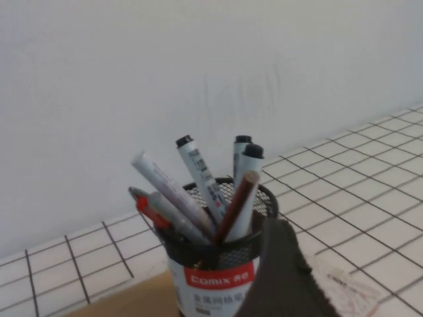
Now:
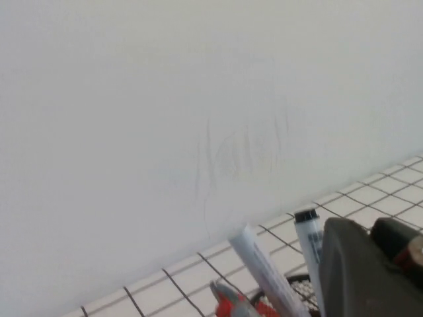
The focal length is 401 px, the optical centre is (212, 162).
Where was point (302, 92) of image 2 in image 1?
[291, 45]
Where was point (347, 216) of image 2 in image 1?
[330, 157]
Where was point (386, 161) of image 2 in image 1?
[374, 111]
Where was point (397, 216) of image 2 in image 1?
[375, 156]
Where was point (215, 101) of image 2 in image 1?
[211, 52]
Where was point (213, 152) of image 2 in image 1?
[210, 98]
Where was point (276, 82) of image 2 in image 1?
[267, 36]
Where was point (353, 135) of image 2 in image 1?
[342, 85]
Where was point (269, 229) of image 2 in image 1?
[262, 168]
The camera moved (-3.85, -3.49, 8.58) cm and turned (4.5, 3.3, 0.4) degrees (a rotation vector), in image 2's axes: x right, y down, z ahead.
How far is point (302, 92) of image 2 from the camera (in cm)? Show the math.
Same point in image 1: (291, 45)
Lens distortion: small
With the camera's turn undone = (291, 45) rotated by (-4.5, -3.3, -0.4) degrees = (265, 79)
Shift in x = 265 - 302 = -37 px
Pixels from centre = 265 - 212 = 53 px
Depth = (focal length * move right - pixels from centre * move ahead) / shift = (401 * (-3.85) - 53 * 8.58) / (-37) = (-1543.85 - 454.74) / (-37) = -1998.59 / (-37) = 54.0 cm
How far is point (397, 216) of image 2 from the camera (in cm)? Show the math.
Same point in image 1: (375, 156)
Lens distortion: small
With the camera's turn undone = (375, 156) rotated by (-4.5, -3.3, -0.4) degrees = (349, 186)
Shift in x = 349 - 397 = -48 px
Pixels from centre = 349 - 212 = 137 px
Depth = (focal length * move right - pixels from centre * move ahead) / shift = (401 * (-3.85) - 137 * 8.58) / (-48) = (-1543.85 - 1175.46) / (-48) = -2719.31 / (-48) = 56.7 cm
